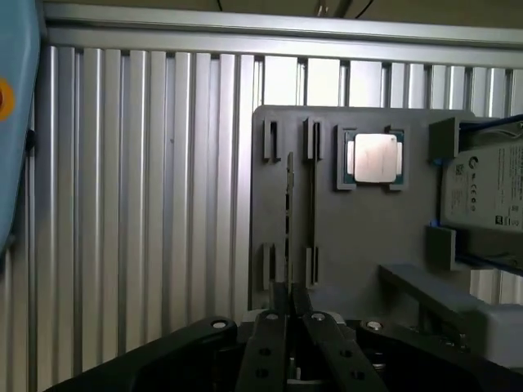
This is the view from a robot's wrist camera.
Q1. From the camera's point of view, which is nearer: the labelled drive at pixel column 491, row 185 or the grey holder at pixel column 368, row 237? Answer in a sentence.
A1. The labelled drive is closer.

Q2. How far into the scene is the square silver processor at pixel column 373, row 157, counting from the camera? Tell me briefly.
A2. Roughly 27.8 centimetres.

Q3. Is pixel column 138, row 342 nearer to the point the photo was taken from than pixel column 20, row 97?
A3. no

Q4. Pixel column 410, row 82 — depth? Tell me briefly.
A4. 30.0 centimetres.

